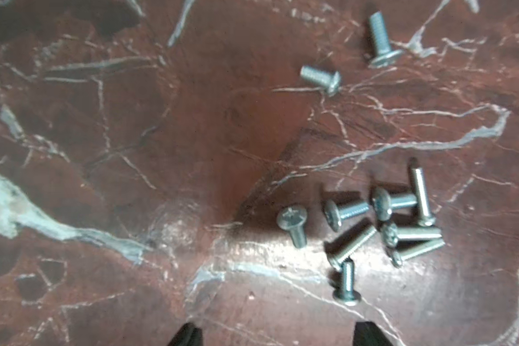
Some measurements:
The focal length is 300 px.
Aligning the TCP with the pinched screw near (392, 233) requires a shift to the right.
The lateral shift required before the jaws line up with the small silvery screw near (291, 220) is 0.2 inches right.
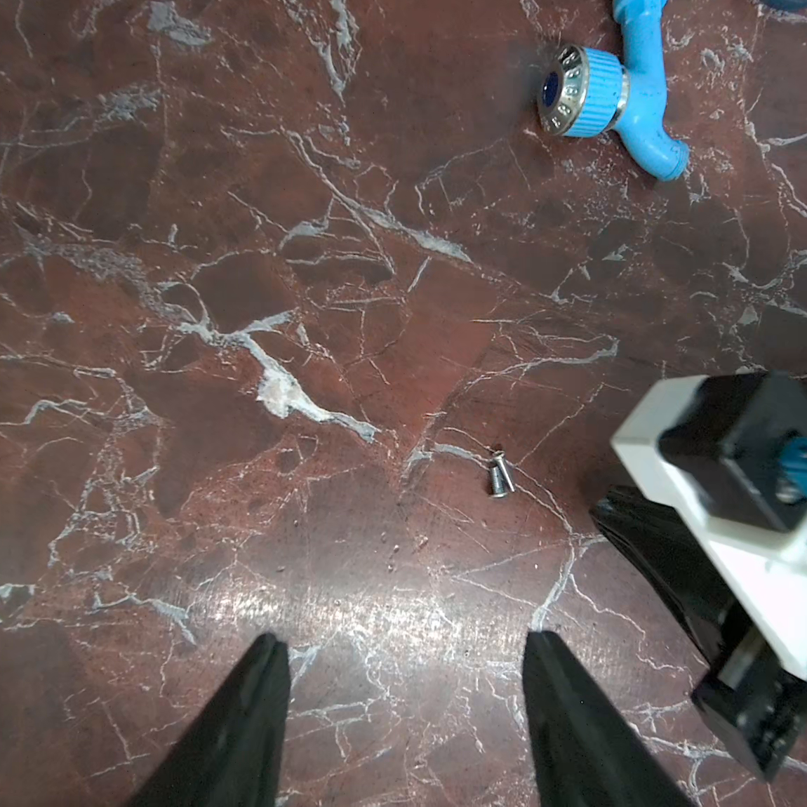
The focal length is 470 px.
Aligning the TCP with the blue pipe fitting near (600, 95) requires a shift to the right.
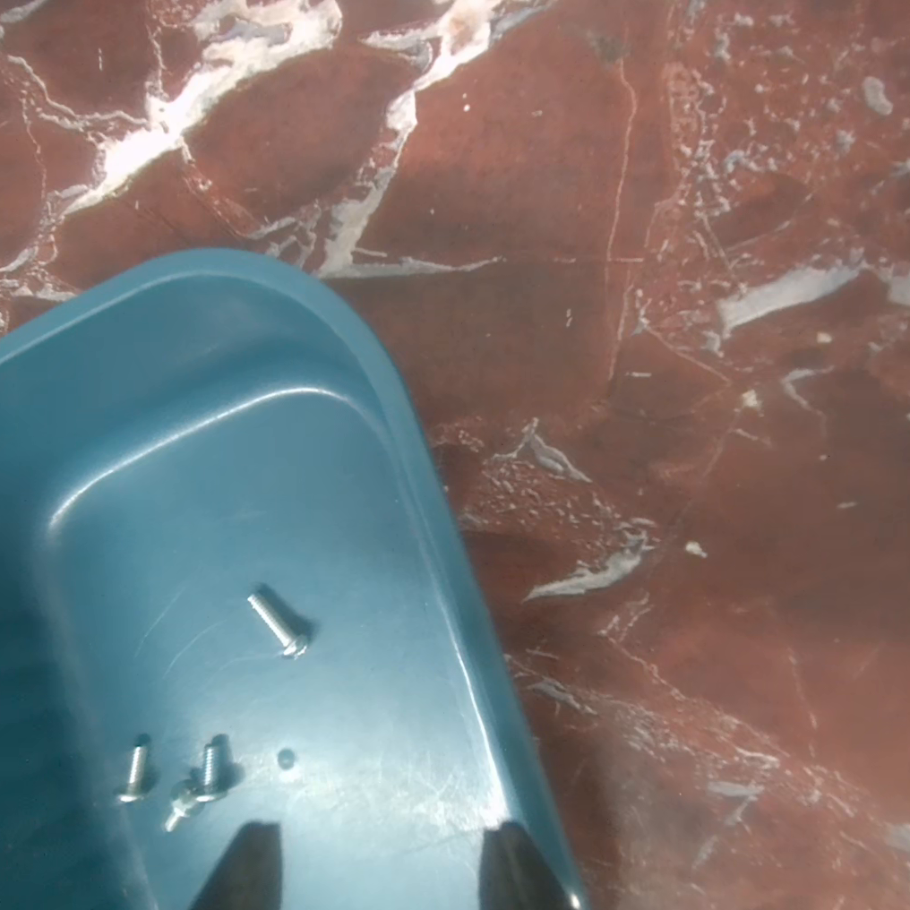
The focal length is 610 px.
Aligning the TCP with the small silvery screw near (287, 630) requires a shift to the left.
